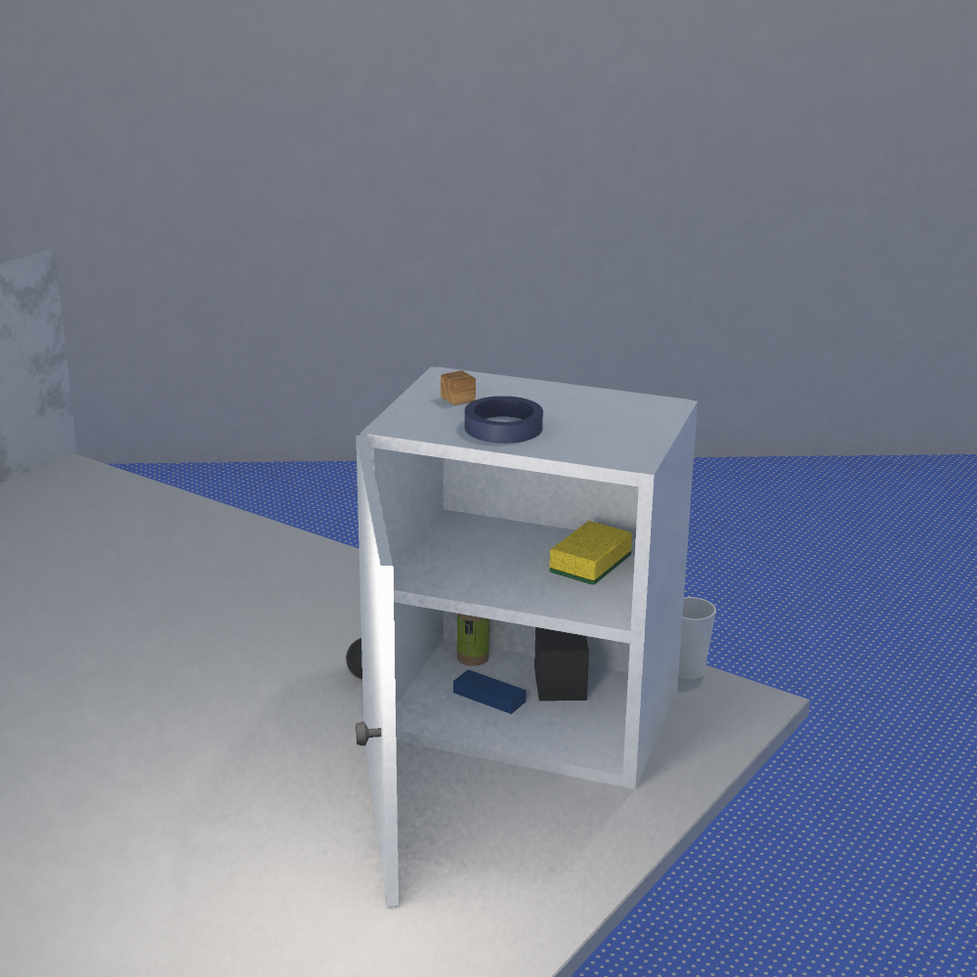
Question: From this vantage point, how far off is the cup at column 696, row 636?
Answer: 229 cm.

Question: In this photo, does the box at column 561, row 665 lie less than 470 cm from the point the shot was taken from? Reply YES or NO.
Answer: YES.

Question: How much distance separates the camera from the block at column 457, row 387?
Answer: 207 cm.

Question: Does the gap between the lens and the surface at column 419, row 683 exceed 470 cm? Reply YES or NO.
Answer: NO.

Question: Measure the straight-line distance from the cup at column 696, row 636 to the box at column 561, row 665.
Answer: 21 cm.

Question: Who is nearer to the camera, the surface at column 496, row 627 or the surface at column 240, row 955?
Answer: The surface at column 240, row 955.

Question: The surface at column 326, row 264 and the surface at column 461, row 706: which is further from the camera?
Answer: The surface at column 326, row 264.

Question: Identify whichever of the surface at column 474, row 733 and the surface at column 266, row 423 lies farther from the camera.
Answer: The surface at column 266, row 423.

